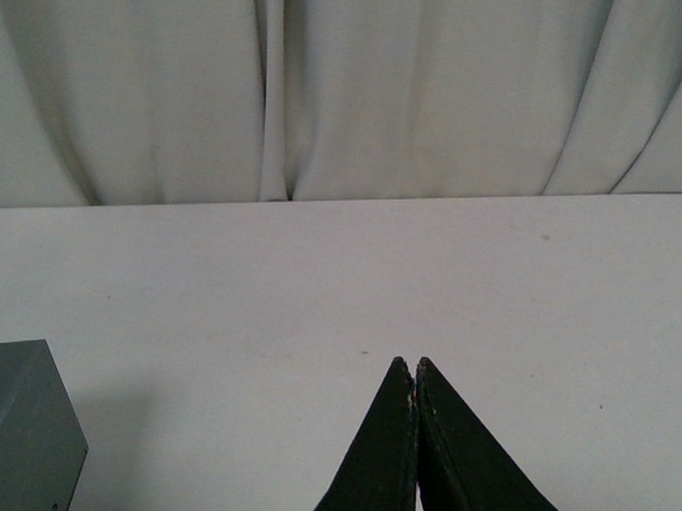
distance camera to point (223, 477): 11.2 in.
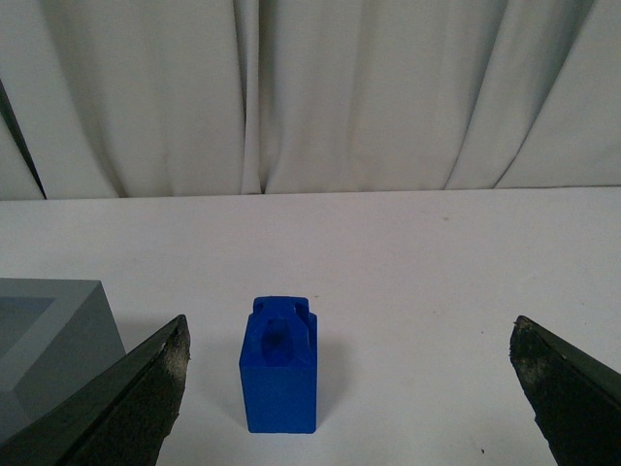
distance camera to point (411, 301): 15.3 in.
